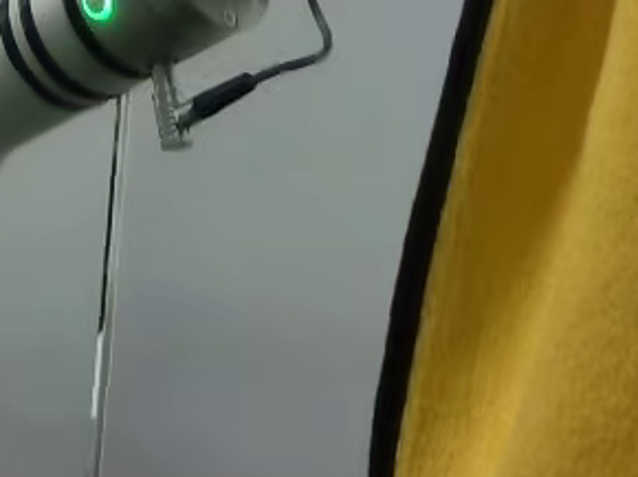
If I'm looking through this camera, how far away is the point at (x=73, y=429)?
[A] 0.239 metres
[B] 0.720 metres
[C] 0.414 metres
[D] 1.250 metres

B

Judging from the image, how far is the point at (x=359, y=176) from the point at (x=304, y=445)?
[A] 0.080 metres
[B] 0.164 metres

B

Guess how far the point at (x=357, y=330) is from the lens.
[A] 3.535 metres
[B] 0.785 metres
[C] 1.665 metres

B

